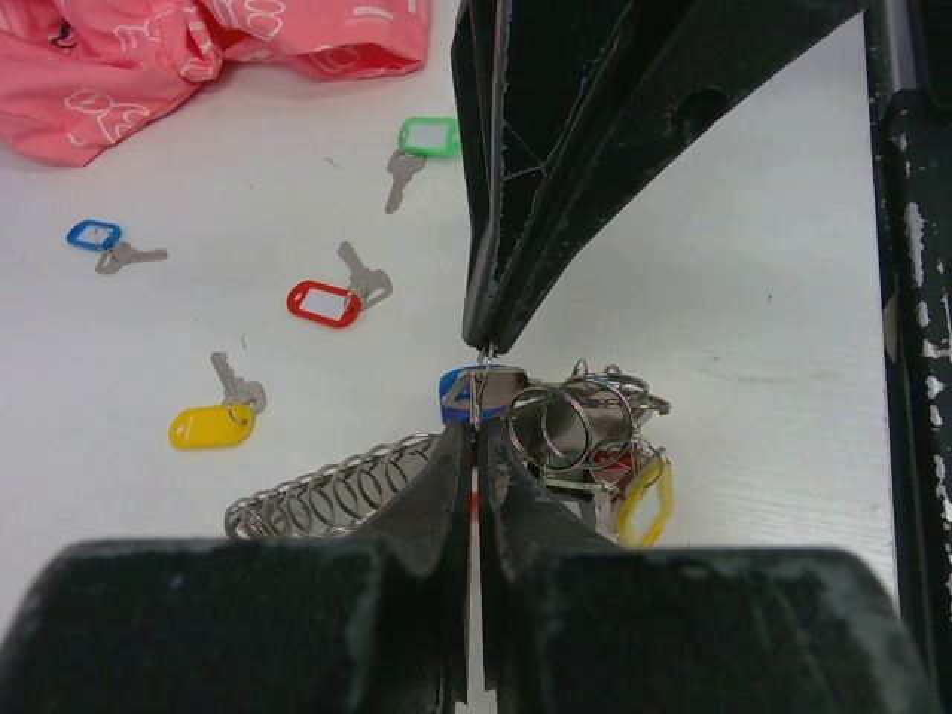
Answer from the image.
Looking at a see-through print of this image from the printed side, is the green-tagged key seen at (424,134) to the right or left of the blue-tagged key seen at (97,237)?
Right
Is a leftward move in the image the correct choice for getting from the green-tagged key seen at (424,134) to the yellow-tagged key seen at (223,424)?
Yes
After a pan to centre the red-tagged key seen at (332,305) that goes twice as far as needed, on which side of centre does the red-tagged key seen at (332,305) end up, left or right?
Right
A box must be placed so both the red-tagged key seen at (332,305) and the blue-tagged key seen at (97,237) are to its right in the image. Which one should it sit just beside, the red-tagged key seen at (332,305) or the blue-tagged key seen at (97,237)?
The blue-tagged key
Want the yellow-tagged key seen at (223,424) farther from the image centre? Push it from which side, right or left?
Right
